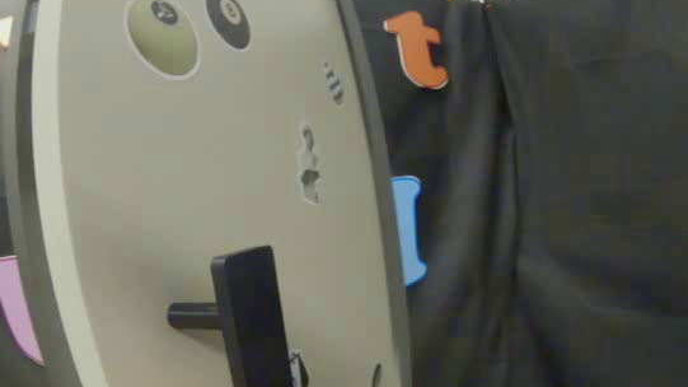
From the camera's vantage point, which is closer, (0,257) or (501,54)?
(0,257)

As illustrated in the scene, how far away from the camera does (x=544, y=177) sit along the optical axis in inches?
44.74

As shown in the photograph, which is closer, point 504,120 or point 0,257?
point 0,257

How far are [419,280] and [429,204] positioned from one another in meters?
0.240

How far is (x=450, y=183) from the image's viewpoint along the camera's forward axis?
1173 mm

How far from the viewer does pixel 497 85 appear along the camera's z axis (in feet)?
4.063

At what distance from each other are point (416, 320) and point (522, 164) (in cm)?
62.5

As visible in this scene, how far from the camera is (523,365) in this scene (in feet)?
3.784

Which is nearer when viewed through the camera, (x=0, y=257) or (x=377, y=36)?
(x=0, y=257)

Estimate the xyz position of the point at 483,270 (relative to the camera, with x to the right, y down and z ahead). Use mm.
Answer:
(422, 247, 1177)

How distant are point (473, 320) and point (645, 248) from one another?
0.565 metres

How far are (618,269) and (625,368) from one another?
1.014 ft

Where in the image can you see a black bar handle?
[261, 373]

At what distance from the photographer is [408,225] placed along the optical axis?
1072 millimetres

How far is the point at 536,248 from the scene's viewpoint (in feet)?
3.799

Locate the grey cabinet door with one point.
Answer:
[183,168]

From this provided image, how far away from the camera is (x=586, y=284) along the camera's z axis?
99.6 cm

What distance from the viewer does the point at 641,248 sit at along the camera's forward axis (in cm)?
86.4

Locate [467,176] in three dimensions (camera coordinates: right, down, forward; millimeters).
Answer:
(355, -65, 1170)
